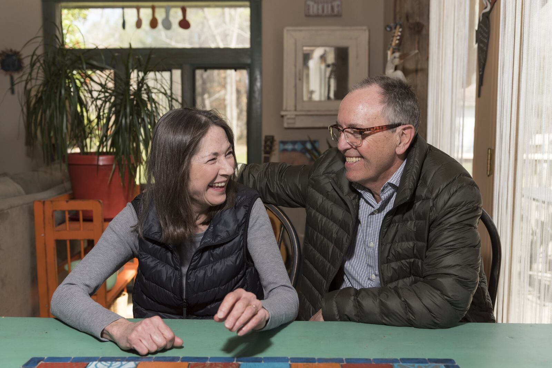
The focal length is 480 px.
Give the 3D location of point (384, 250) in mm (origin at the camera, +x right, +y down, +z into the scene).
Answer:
(320, 197, 1419)

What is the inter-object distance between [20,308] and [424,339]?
2274mm

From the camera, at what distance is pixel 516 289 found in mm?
1733

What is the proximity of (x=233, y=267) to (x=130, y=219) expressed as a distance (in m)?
0.32

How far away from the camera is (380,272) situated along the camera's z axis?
1429 millimetres

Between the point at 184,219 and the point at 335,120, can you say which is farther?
the point at 335,120

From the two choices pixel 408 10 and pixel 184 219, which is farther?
pixel 408 10

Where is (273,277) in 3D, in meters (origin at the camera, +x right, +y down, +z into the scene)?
(-0.01, 0.24, 1.25)

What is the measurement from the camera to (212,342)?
1007mm

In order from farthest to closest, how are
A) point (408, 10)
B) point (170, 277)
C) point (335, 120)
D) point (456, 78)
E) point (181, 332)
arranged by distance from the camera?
point (335, 120) > point (408, 10) > point (456, 78) > point (170, 277) > point (181, 332)

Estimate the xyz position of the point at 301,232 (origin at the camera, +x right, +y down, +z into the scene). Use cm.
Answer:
(25, 50, 491)

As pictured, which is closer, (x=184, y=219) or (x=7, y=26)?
(x=184, y=219)

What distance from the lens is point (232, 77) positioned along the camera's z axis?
498cm

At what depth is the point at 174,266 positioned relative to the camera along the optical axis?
1349mm

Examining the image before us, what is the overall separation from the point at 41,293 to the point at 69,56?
139 cm

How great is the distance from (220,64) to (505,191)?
3594 millimetres

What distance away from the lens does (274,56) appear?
15.7ft

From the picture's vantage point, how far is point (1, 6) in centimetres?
472

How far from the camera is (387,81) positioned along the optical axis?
1.50 metres

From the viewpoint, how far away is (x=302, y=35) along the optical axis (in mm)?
4605

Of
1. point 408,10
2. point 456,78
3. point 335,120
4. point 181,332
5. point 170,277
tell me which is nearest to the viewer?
point 181,332

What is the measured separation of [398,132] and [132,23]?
13.3 feet

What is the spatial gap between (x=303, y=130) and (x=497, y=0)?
2940 mm
